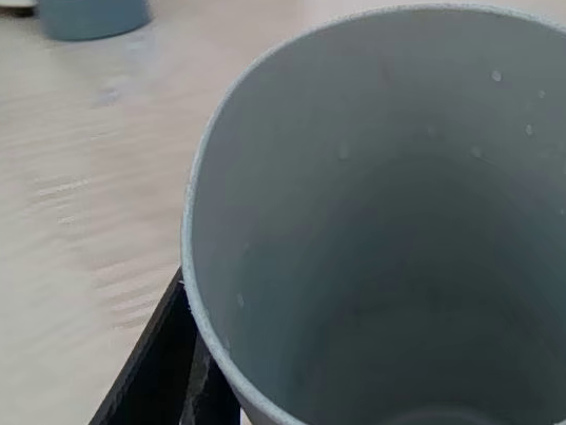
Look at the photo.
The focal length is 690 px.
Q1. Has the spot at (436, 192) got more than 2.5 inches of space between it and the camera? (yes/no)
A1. Yes

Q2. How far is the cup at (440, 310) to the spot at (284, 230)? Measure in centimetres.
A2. About 4.9 centimetres

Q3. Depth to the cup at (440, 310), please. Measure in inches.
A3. About 5.9 inches

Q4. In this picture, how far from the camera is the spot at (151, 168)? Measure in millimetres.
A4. About 543 millimetres

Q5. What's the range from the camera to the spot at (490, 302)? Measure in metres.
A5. About 0.141 metres

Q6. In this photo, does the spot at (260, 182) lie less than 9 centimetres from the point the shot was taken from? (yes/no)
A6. No

